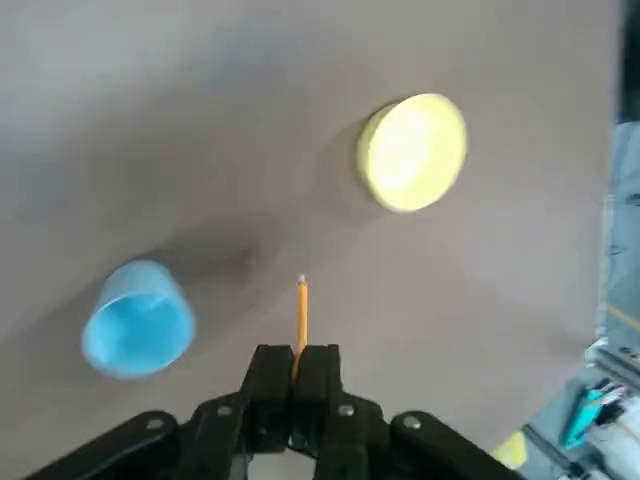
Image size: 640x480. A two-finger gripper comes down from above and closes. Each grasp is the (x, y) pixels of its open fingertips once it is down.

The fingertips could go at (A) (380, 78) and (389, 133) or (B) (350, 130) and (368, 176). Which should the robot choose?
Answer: A

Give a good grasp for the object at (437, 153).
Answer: [[412, 118], [422, 84]]

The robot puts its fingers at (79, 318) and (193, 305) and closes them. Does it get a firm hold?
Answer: Yes

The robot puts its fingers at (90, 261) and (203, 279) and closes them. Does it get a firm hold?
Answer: No

